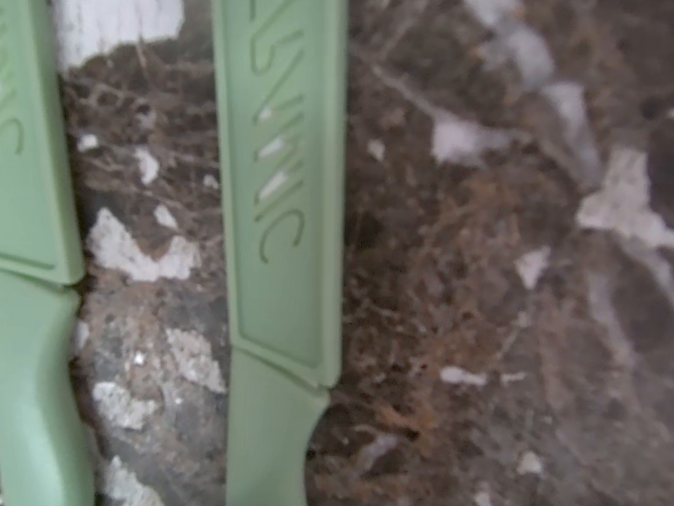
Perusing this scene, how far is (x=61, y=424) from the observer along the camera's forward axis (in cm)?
8.2

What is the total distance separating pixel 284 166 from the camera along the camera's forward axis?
7.3 cm

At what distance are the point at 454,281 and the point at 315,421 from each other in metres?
0.033

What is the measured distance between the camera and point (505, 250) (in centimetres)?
8.3

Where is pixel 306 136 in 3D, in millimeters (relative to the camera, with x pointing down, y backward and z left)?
(-16, -72, 5)

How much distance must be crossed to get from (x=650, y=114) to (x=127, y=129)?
0.270 feet

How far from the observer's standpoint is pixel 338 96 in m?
0.071

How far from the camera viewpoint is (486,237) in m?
0.082

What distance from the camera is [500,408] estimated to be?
0.293 ft

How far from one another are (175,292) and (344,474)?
49mm

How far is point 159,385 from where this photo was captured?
0.088 meters

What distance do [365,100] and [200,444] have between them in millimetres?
69

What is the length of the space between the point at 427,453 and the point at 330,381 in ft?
0.093

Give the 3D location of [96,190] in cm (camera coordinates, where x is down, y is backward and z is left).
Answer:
(-1.1, -7.9, 4.4)

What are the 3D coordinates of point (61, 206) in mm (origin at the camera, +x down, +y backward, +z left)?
(-8, -74, 48)

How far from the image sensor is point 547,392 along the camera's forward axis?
89 mm

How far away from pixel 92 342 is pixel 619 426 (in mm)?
101

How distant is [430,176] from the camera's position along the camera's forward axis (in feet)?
0.261
